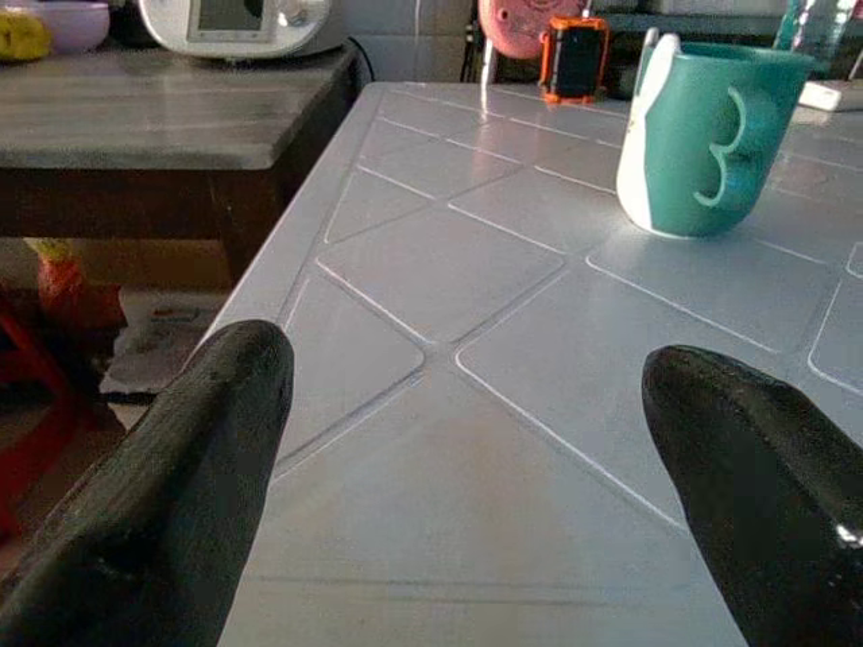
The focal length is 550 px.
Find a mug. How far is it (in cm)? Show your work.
Position in the image: (701, 127)
Opposite edges: (629, 122), (777, 154)
Apparent size = √((777 − 629)² + (154 − 122)²) = 151 px
Physical size ≈ 7.3 cm
Distance = focal length × physical size ÷ apparent size = 550 × 7.3 ÷ 151 = 26.6 cm
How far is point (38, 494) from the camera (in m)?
0.952
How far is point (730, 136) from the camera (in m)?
0.251
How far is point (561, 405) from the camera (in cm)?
18.2
